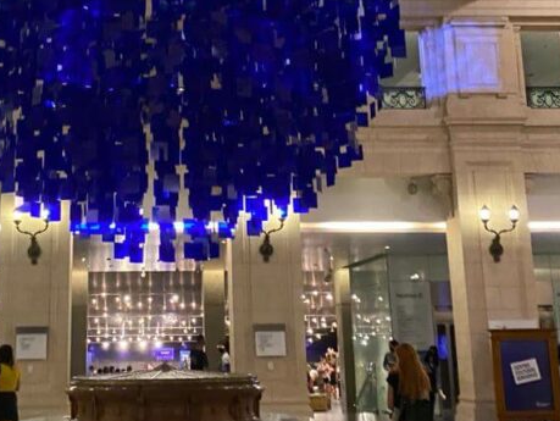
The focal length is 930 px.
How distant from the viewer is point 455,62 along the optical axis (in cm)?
1279

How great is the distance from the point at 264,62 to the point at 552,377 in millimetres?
7798

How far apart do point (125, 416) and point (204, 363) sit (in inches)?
260

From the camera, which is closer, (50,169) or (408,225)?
(50,169)

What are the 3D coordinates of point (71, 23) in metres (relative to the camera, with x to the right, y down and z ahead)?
(-1.18, -1.05, 5.11)

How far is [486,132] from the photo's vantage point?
1273 centimetres

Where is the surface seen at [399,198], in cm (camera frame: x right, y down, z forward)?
(159, -18, 1294)

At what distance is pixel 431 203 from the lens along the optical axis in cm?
1298

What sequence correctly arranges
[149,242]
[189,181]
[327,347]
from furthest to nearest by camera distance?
[327,347], [149,242], [189,181]

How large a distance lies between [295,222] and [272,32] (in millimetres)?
7190

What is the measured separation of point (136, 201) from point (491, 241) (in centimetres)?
772

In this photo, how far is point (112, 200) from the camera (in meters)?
5.72

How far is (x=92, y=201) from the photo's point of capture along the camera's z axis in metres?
5.74

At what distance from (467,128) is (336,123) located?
6.99 meters

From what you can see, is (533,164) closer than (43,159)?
No

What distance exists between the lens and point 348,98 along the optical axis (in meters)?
5.94

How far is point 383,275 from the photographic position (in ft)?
52.7

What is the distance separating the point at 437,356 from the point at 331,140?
9.18 meters

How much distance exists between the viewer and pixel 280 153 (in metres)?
5.56

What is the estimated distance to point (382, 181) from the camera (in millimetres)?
12916

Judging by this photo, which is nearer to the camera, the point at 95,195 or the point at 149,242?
the point at 95,195

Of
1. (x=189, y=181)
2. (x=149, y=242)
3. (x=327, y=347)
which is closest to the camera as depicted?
(x=189, y=181)

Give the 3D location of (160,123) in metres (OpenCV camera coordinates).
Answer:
(-0.68, -0.49, 5.21)
